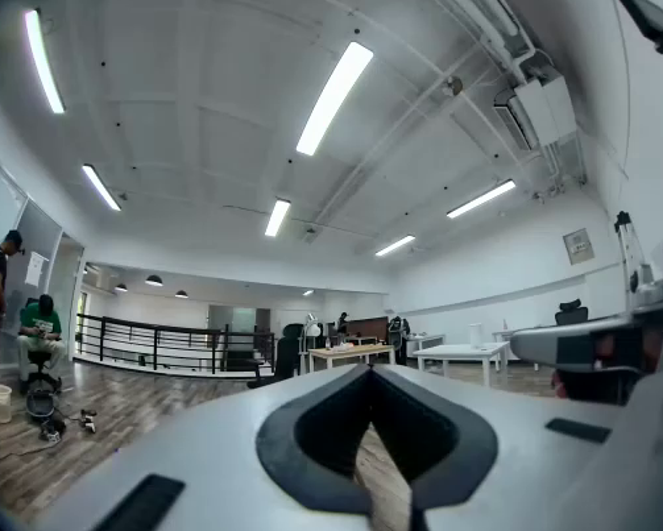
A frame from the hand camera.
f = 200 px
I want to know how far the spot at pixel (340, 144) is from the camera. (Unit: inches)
Roughly 109.7 in.
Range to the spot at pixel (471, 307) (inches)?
It's roughly 152.6 in from the lens.
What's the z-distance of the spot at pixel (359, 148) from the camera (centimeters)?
Roughly 281.8 cm from the viewpoint.
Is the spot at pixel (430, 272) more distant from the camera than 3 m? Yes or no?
yes
